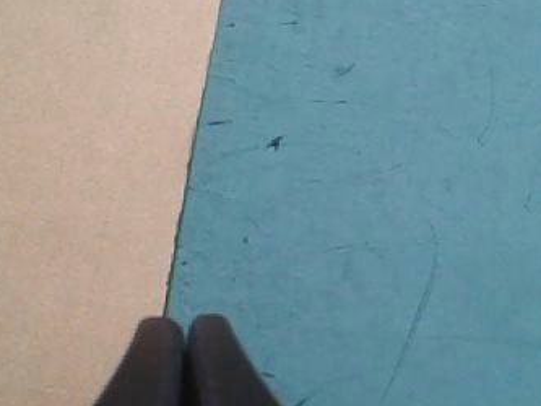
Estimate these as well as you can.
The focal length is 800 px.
(1) In this picture, how far from the camera is the point at <418, 73>? A rough figure will do. Tell me briefly.
Solution: 26 cm or so.
(2) Depth of the point at <23, 90> from the viewer? A rough figure will do. Tell me briefly.
Solution: Roughly 24 cm from the viewpoint.
(3) how far away is the point at <23, 90> from the point at <210, 307>
A rough figure will do. Tell me briefly.
Solution: 9 cm
(4) How far would I have to move to get from the point at <101, 120> to the point at <432, 43> in a straight line? A rough figure will do. Tell me briefly.
Solution: Looks like 11 cm.
(5) Find the distance between the point at <418, 73> and the point at <140, 171>. A rough figure will do. Tell me briefly.
Solution: roughly 9 cm
(6) The point at <210, 307> is how far from the camera? A rough figure will do. Answer in a sentence.
Solution: The point at <210, 307> sits about 23 cm away.
(7) From where this photo was taken, how far away is the point at <432, 43>? A rough figure will do. Tell me briefly.
Solution: About 26 cm from the camera.
